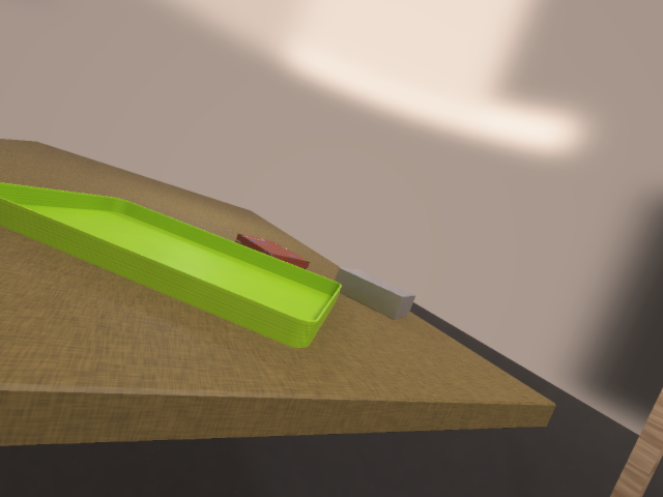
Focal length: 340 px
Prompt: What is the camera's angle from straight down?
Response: 85 degrees

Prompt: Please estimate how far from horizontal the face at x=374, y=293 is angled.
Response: 90 degrees

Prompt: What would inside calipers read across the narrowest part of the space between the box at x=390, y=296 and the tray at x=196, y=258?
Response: 50 millimeters

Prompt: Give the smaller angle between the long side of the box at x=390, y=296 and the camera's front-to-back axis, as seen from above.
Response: 59 degrees

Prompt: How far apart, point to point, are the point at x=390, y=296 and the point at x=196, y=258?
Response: 270 millimeters

